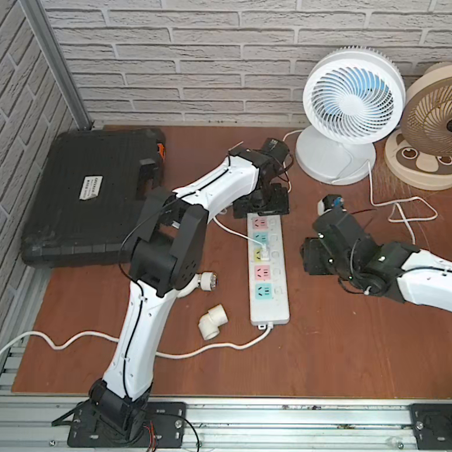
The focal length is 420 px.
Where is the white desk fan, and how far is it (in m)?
(352, 96), 0.908 m
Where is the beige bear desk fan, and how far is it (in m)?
(451, 113), 0.922 m
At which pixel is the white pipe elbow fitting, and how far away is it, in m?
(210, 324), 0.844 m
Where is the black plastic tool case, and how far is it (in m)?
(96, 192), 0.983 m
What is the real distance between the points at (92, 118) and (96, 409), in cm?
83.4
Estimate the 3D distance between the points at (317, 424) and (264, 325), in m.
0.199
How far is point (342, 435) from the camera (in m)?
0.749
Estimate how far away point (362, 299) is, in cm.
90.9
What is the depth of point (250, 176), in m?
0.731
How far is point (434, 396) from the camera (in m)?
0.791
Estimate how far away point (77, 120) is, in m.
1.224
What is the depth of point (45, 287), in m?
0.934
